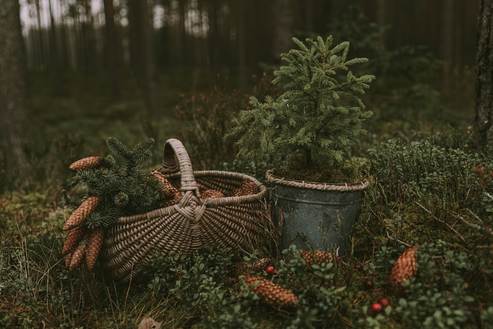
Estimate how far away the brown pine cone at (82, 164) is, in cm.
248.0
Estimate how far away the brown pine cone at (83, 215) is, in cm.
225.8
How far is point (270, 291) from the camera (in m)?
1.971
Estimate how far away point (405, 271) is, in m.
1.966
